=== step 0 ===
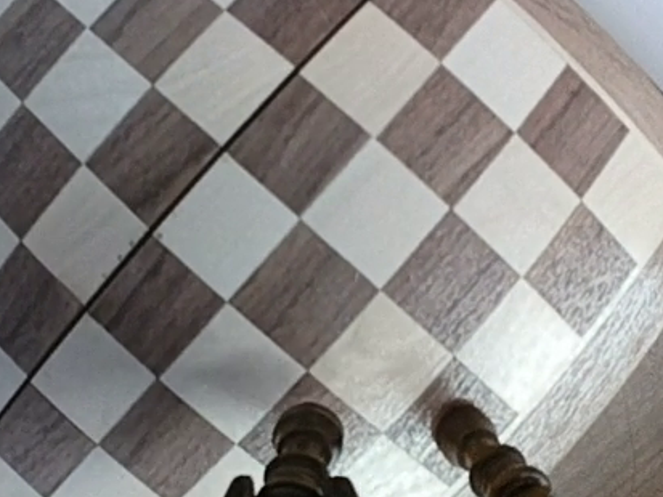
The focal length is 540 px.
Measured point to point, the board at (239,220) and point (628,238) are 0.121 m apart.
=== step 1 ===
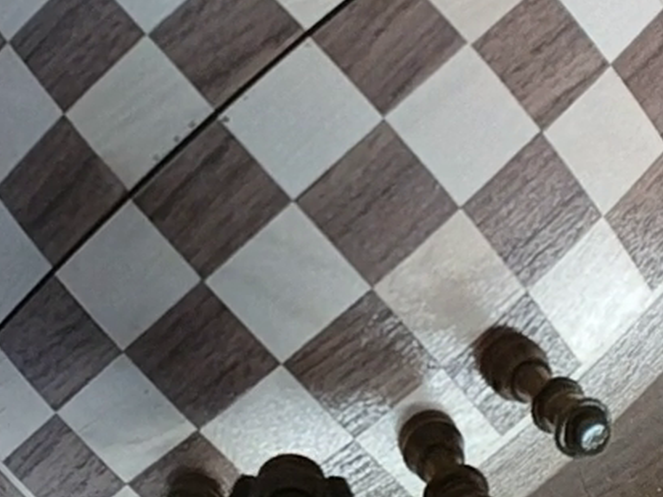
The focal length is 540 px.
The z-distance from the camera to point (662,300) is 0.143 m.
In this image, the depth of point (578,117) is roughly 0.135 m.
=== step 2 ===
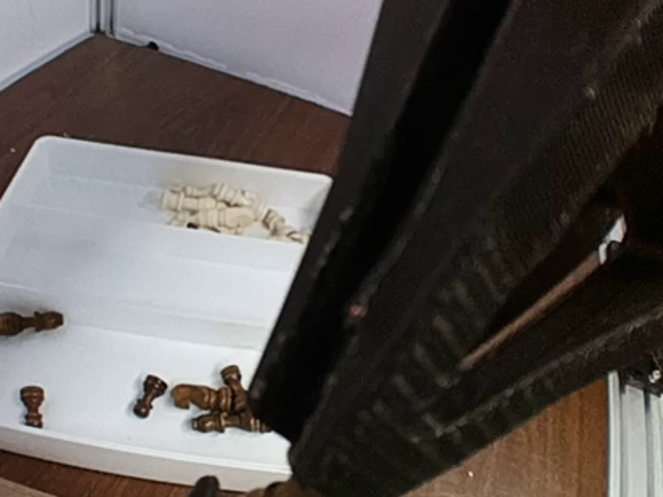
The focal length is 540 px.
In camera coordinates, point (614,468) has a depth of 0.372 m.
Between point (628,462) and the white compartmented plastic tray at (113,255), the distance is 0.450 m.
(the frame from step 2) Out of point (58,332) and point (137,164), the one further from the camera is point (137,164).
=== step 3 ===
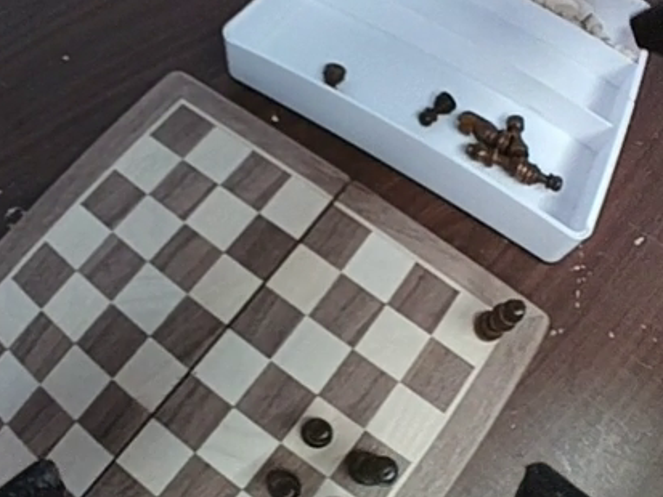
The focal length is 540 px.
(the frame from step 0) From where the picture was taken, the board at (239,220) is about 0.147 m away.
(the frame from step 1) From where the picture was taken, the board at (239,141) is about 0.131 m away.
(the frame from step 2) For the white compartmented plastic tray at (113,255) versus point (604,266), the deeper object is the white compartmented plastic tray at (113,255).
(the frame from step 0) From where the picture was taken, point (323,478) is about 0.096 m away.
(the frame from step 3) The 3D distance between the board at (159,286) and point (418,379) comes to 0.146 m.
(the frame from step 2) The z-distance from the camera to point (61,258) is 0.384 m.
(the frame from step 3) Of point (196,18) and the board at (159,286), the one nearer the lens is the board at (159,286).
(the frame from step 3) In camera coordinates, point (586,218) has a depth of 0.305 m.
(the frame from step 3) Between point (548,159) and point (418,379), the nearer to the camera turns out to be point (418,379).
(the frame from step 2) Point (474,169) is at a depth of 0.053 m.
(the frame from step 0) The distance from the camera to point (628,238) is 0.156 m.
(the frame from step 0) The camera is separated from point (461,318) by 0.153 m.
